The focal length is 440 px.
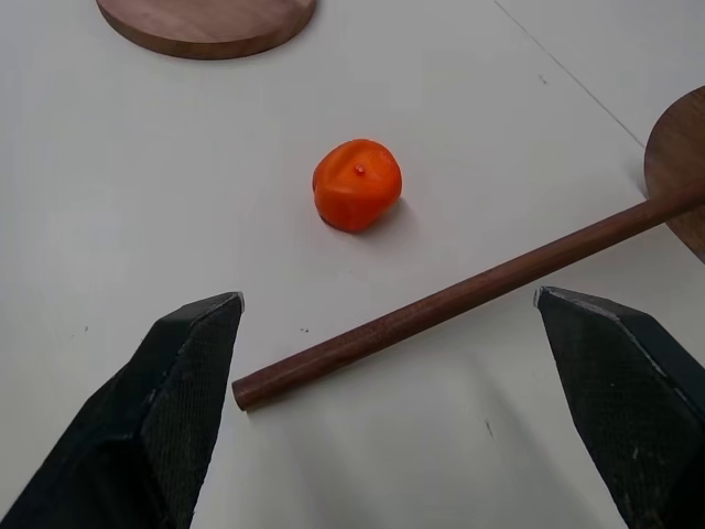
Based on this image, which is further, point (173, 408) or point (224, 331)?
point (224, 331)

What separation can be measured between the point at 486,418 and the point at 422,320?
4.6 centimetres

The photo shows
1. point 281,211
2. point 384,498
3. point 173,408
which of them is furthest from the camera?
point 281,211

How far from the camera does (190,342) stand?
72mm

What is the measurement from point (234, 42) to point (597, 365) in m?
0.26

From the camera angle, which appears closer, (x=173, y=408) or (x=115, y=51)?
(x=173, y=408)

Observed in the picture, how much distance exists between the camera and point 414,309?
177 mm

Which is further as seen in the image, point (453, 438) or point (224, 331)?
point (453, 438)

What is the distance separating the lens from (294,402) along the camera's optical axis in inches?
6.48

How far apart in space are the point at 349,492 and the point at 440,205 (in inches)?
5.66

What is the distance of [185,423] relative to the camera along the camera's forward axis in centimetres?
6.9

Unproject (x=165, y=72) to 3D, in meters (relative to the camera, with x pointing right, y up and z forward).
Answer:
(-0.104, 0.111, 0.248)

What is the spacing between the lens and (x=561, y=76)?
0.31 m

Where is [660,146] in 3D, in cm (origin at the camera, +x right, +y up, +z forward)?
(17.0, 6.4, 23.3)

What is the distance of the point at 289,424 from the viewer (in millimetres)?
160

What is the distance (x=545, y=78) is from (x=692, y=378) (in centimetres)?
29.8

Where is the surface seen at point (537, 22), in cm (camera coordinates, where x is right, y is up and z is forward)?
(14.9, 19.0, 33.7)

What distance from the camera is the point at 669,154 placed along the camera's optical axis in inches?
9.01

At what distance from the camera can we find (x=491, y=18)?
1.082 feet

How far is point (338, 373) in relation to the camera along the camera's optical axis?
173 mm

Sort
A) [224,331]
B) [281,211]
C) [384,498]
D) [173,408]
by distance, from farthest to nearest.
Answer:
[281,211], [384,498], [224,331], [173,408]

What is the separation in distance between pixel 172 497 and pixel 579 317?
0.259ft

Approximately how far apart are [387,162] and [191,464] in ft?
0.52
